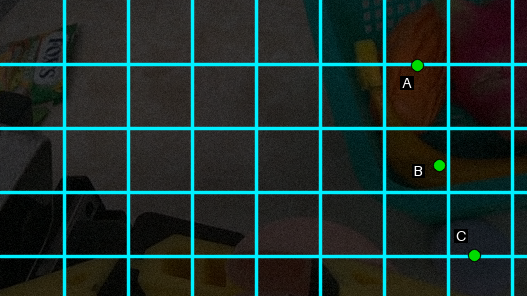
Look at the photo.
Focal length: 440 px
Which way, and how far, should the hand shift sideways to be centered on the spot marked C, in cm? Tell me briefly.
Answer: 16.5 centimetres to the right, roughly.
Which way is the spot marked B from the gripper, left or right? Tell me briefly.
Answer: Right, I think.
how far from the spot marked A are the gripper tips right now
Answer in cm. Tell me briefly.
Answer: Close to 28.9 centimetres.
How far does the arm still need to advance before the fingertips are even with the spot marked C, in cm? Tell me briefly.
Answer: About 14.0 centimetres.
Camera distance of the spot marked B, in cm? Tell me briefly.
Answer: Approximately 29.7 centimetres.
